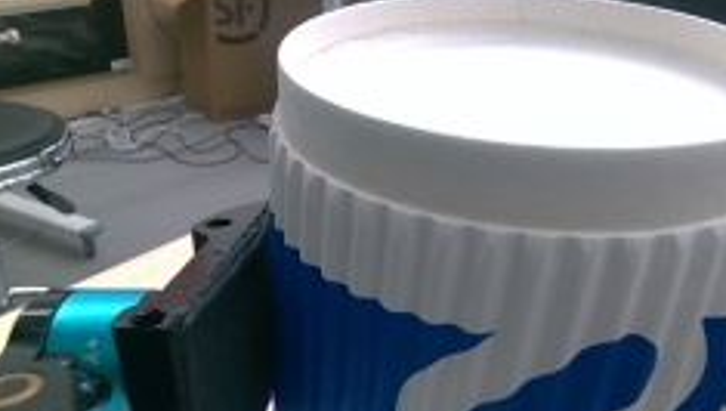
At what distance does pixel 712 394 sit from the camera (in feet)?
0.214

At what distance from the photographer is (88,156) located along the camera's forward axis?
2.320m

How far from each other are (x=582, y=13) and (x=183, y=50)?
2808 millimetres

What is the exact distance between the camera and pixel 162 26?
2.781m

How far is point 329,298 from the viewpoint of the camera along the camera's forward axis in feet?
0.229

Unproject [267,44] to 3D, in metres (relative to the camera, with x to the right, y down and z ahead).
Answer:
(-0.356, -0.614, 2.669)

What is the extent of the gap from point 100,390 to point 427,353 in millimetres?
40

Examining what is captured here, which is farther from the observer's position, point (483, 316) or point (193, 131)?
point (193, 131)

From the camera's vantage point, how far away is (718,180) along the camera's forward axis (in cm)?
5.8

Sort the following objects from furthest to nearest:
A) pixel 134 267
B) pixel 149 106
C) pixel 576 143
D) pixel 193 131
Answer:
pixel 149 106 > pixel 193 131 > pixel 134 267 > pixel 576 143

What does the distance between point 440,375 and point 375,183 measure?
0.064 ft

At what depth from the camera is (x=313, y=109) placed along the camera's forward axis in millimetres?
67

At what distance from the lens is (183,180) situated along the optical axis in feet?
7.128

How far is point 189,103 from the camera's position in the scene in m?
2.817

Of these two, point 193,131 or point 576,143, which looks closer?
point 576,143

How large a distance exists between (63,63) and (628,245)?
2.841 meters

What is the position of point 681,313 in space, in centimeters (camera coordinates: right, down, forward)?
(3.0, 1.0, 6.0)

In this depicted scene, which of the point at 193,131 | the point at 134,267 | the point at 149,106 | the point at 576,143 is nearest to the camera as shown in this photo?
the point at 576,143

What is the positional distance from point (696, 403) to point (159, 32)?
2.925 m

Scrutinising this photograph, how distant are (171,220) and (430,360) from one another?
1.934 metres

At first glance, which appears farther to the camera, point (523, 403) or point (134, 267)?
point (134, 267)

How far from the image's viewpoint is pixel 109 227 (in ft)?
6.165

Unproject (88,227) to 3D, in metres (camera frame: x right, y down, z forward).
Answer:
(-0.663, 0.055, 1.727)
